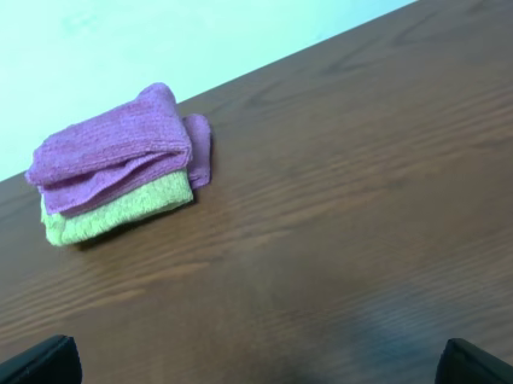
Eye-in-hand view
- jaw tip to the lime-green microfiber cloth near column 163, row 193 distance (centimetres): 29.9
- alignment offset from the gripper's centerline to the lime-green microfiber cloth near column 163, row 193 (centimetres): left 8.7 / down 7.2
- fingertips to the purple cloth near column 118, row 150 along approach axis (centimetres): 27.4
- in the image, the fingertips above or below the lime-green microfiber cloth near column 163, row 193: below
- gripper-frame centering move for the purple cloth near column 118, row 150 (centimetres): left 12.3 / down 2.9
